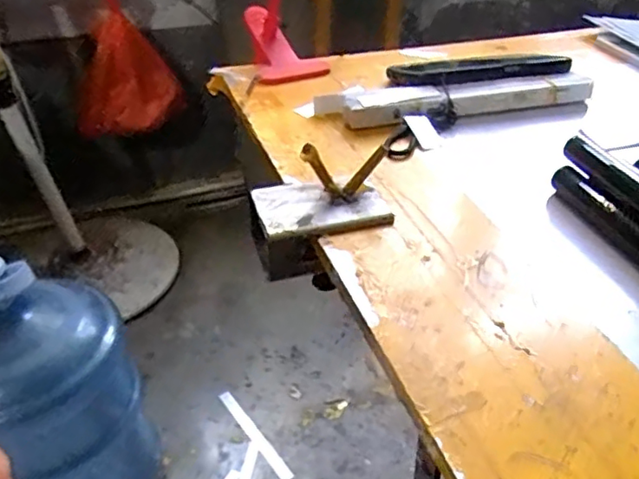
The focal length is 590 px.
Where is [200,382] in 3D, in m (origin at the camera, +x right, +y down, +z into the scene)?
(-0.222, 0.274, 1.179)

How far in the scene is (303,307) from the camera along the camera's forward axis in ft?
4.288

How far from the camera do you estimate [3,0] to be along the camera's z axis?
1.293 metres

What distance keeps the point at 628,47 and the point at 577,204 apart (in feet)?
1.079

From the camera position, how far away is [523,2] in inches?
64.90

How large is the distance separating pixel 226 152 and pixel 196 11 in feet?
1.151

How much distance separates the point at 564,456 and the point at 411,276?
128 millimetres

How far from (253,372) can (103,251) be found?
0.480 m

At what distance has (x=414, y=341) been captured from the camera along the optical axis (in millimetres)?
294

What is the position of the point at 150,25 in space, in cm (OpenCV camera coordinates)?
(-39.1, -50.4, 144.8)

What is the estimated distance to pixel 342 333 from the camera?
1.261m

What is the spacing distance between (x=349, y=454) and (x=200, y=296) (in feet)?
1.651

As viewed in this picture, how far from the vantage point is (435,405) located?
263 millimetres

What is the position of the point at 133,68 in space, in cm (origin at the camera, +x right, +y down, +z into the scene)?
(-40.4, -37.6, 136.0)

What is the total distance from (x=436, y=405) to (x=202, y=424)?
918 millimetres

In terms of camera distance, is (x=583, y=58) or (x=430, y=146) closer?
(x=430, y=146)

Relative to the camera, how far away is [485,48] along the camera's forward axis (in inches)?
24.91

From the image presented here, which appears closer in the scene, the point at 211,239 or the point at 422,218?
the point at 422,218

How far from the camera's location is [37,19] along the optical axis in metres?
1.316

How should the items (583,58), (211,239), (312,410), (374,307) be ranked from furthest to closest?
(211,239) > (312,410) > (583,58) > (374,307)

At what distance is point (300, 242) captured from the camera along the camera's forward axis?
389 mm

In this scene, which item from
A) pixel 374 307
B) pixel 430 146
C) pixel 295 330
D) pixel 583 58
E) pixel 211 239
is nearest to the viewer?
pixel 374 307

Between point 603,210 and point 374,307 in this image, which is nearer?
point 374,307
